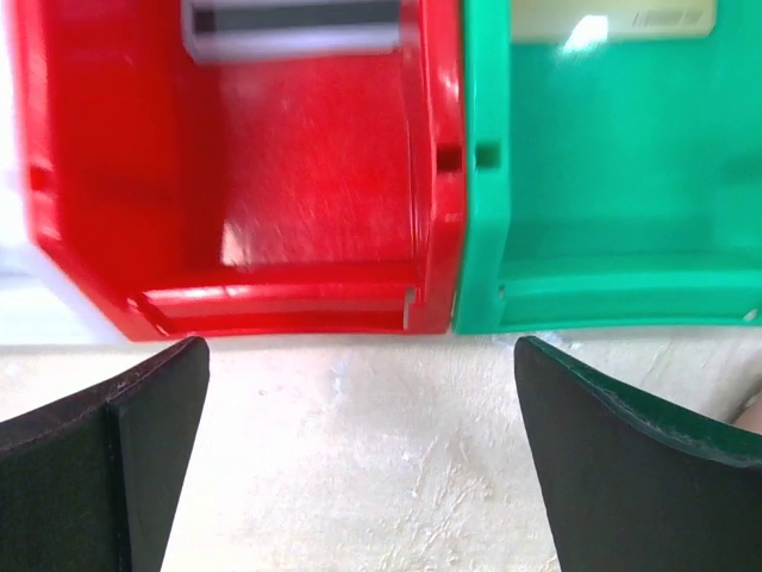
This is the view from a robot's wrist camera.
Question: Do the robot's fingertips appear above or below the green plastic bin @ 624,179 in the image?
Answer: below

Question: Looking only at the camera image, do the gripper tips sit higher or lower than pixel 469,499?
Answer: higher

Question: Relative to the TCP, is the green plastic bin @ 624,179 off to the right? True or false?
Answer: true

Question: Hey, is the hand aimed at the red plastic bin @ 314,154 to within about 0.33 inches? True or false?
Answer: false

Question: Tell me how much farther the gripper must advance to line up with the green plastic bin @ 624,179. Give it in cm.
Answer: approx. 8.3 centimetres

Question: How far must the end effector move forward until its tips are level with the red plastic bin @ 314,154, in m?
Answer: approx. 0.097 metres

